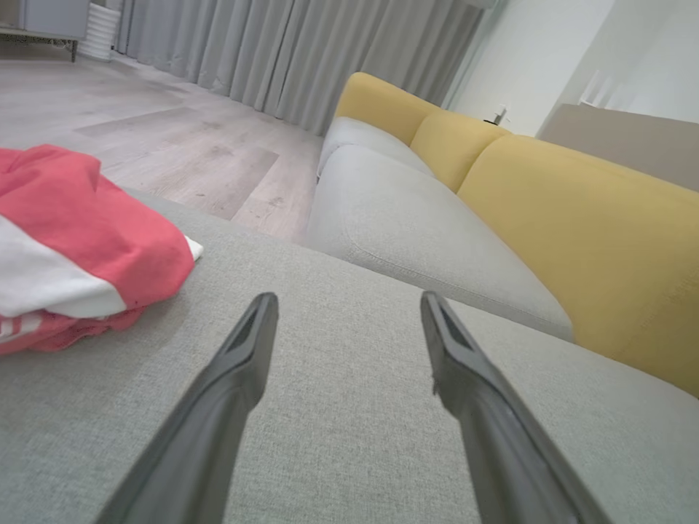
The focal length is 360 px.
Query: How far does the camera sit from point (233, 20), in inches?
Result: 124.7 in.
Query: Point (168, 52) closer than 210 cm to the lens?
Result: No.
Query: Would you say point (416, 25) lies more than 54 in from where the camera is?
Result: Yes.
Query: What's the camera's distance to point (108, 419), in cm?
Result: 18.0 cm.
